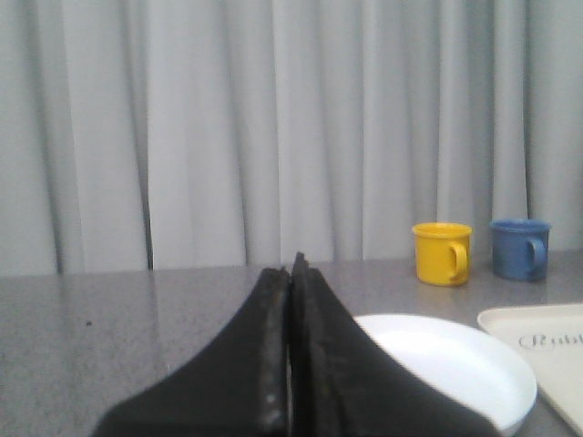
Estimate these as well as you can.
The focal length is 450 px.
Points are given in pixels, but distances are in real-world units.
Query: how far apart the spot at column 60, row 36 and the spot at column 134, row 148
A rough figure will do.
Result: 20 centimeters
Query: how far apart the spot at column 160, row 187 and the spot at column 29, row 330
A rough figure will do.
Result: 27 centimeters
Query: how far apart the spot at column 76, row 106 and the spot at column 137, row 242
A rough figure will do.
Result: 23 centimeters
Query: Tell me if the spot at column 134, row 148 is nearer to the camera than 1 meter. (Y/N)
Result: Y
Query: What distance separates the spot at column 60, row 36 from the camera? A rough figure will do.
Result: 68 centimeters
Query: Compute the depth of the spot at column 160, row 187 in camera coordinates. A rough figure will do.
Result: 70 centimeters
